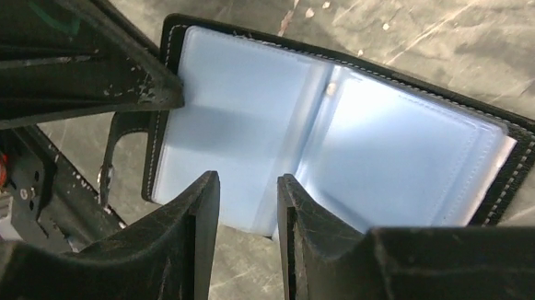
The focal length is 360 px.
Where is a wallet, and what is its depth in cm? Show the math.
Pixel: (387, 147)
Endpoints: (171, 111), (513, 196)
Size in pixels = √((513 - 171)² + (196 - 111)²) = 352 px
Real size ≈ 14.3 cm
Distance from the camera = focal length × real size / size in pixels = 360 × 14.3 / 352 = 14.6 cm
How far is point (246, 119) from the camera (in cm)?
16.6
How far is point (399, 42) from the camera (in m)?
0.149
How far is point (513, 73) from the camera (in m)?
0.130
